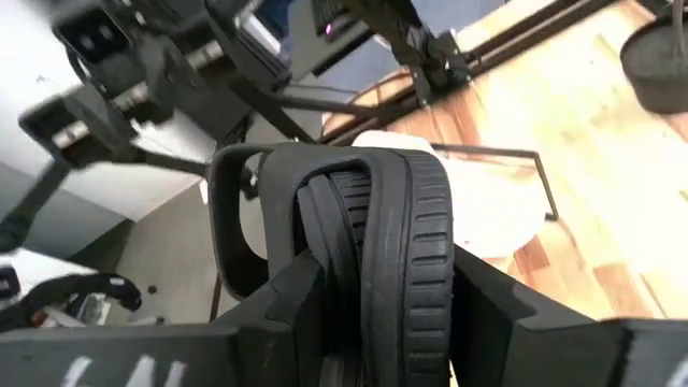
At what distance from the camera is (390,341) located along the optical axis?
0.075 m

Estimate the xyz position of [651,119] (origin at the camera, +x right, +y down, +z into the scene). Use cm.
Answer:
(45.9, -11.3, 52.5)

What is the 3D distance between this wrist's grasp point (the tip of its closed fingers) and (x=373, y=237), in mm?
32

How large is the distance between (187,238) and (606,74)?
302.9cm

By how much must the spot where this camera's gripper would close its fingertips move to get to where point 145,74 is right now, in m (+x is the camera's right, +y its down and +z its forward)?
(-0.175, -0.114, 0.168)

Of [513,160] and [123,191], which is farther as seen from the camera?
[123,191]

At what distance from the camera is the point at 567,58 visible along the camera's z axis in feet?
2.184

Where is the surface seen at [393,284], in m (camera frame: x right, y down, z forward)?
(0.009, 0.019, 0.075)

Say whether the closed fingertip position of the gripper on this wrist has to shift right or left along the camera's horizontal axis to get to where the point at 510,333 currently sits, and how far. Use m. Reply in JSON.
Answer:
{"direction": "right", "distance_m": 0.017}

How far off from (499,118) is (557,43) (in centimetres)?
19.7

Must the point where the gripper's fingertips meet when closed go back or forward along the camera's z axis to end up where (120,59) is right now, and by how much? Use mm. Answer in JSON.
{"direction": "forward", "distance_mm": 161}

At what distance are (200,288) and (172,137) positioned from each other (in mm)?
1361

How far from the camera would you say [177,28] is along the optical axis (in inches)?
10.79

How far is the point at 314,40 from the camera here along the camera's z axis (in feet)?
4.006

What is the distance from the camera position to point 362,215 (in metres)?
0.089

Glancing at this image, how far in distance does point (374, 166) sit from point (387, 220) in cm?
1.6

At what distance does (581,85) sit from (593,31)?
0.432 ft

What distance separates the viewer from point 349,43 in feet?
3.563

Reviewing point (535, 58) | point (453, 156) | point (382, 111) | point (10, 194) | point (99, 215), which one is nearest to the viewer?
point (453, 156)

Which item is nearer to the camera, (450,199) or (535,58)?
(450,199)

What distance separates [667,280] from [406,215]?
0.524 m

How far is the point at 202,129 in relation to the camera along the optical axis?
3.178 m

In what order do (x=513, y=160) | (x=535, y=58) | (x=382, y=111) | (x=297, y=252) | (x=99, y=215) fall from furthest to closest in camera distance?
(x=99, y=215) > (x=382, y=111) > (x=535, y=58) > (x=513, y=160) > (x=297, y=252)

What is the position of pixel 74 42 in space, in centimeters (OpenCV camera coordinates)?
(-20.4, -11.2, 25.5)

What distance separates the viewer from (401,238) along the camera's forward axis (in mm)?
77

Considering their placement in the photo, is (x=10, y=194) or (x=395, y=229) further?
(x=10, y=194)

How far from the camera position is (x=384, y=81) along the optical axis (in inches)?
38.07
